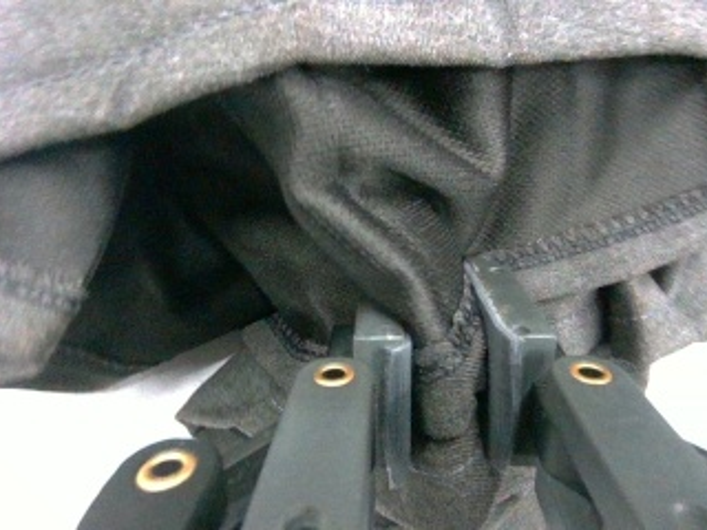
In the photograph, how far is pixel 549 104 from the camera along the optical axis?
0.280 feet

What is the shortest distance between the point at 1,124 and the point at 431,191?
6.9cm

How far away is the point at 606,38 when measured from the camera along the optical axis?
0.259 feet

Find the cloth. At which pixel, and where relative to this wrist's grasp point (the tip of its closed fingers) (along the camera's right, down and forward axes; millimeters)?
[445,365], offset (-3, 10, -28)

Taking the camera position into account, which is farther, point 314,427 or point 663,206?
point 663,206

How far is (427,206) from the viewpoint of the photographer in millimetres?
88

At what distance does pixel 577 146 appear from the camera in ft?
0.288

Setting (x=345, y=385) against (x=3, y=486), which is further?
(x=3, y=486)

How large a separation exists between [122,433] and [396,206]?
4.30 inches

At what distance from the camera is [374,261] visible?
0.272 feet

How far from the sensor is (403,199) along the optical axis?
0.087m

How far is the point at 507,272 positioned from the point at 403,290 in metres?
0.021

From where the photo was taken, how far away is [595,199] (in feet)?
0.296

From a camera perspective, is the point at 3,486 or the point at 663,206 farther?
the point at 3,486

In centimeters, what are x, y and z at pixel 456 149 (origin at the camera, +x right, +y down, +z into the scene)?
(1.8, -2.1, 8.4)

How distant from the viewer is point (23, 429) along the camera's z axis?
0.140 meters

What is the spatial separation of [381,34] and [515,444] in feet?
0.228

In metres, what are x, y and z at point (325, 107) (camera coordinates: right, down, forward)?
(-0.004, -0.026, 0.079)
